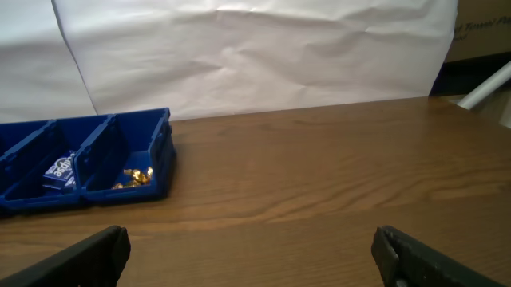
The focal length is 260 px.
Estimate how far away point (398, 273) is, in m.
0.077
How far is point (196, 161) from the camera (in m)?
0.458
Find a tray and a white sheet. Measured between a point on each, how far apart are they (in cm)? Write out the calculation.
Tray: pixel (89, 155), depth ≈ 35.2 cm
White sheet: pixel (240, 56), depth ≈ 53.1 cm
Gap across the image ≈ 27.8 cm
Depth gap = 53.1 - 35.2 = 17.9 cm
Total distance = √(gap across the image² + depth gap²) = √(27.8² + 17.9²) = 33.1 cm
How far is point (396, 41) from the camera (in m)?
0.554
